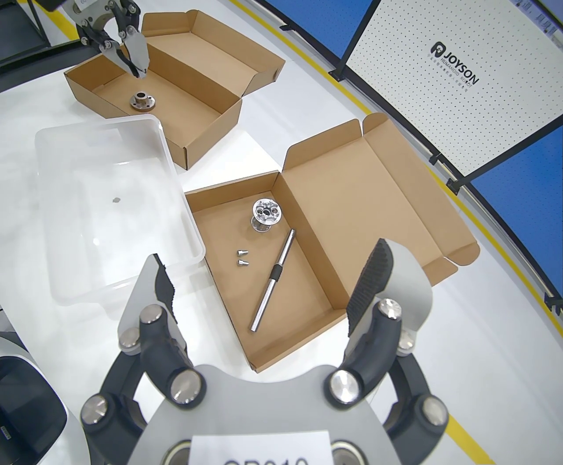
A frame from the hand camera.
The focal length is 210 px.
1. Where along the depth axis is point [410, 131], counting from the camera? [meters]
1.707 m.
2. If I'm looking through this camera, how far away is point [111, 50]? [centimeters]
27.5 cm.
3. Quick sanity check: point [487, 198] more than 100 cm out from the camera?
Yep.
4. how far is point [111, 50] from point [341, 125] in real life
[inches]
15.8 in.
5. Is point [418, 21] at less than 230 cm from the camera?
Yep.
